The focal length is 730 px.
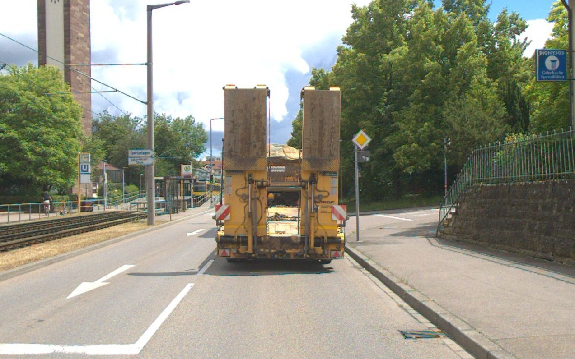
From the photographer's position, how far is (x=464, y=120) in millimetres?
22780

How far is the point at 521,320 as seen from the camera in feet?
26.2

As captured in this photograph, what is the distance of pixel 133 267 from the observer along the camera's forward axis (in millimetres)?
14995

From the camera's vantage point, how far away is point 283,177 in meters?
25.0

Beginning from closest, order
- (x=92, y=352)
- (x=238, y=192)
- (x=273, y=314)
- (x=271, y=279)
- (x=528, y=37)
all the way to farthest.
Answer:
1. (x=92, y=352)
2. (x=273, y=314)
3. (x=271, y=279)
4. (x=238, y=192)
5. (x=528, y=37)

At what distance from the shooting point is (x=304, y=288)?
11.8 metres

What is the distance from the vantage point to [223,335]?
795cm

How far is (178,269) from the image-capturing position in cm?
1454

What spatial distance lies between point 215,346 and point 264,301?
3.12 metres

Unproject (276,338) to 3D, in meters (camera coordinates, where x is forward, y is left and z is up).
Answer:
(7.84, 0.12, -1.64)

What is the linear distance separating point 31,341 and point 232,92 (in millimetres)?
7139

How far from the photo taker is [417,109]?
4399 cm

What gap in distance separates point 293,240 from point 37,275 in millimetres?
4813

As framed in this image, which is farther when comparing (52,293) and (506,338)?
(52,293)

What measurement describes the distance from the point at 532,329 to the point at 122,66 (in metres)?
28.3

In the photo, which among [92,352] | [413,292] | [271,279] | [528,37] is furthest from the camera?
[528,37]

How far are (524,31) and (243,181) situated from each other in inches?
1398

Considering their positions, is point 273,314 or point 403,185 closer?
point 273,314

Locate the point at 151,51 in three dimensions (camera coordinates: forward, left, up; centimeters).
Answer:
(3321, 620, 557)

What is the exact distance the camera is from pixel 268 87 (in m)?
13.9

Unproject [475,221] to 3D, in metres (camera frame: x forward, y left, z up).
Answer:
(18.46, -4.74, -1.00)

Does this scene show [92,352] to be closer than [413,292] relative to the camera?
Yes

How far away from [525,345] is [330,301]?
398 centimetres
